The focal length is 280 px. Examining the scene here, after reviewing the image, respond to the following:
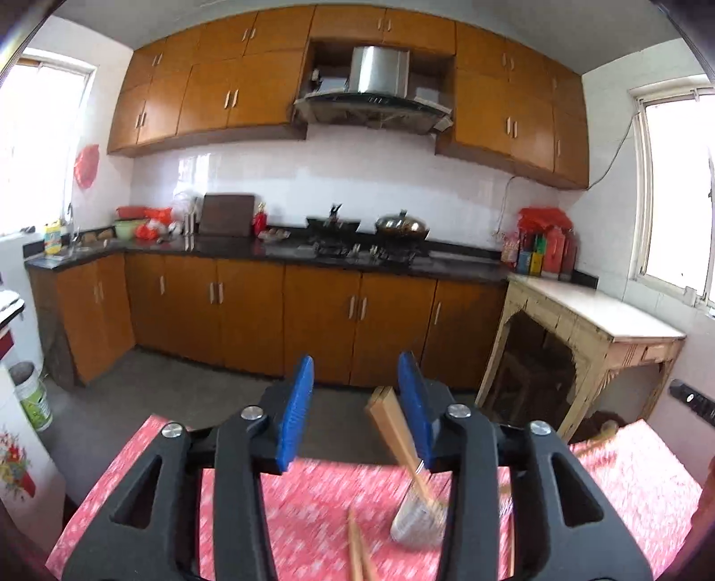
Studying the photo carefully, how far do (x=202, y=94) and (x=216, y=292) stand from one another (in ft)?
4.124

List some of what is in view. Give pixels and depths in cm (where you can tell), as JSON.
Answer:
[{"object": "wooden chopstick", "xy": [393, 429], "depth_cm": 19.4}, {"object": "metal mesh holder", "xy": [418, 519]}, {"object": "white bucket", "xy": [31, 395]}]

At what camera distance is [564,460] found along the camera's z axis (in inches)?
1.95

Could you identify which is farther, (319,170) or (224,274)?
(319,170)

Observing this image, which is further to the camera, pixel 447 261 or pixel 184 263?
pixel 447 261

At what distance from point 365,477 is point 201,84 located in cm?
203.9

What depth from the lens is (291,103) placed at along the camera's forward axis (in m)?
1.236

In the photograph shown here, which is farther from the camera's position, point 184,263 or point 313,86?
point 313,86

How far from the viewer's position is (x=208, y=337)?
1414 millimetres

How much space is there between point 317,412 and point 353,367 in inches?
12.47

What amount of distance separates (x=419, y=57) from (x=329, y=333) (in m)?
1.763

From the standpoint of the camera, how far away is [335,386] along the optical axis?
5.009ft

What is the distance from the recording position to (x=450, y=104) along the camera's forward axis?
1.293m

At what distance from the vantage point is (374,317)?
1364 mm

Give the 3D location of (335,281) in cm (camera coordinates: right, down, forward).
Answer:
(-10.0, -4.4, 131.2)

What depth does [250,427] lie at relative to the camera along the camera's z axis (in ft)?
0.231

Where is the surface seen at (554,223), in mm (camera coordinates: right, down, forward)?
(1359, -464, 1505)

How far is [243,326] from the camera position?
4.546 feet
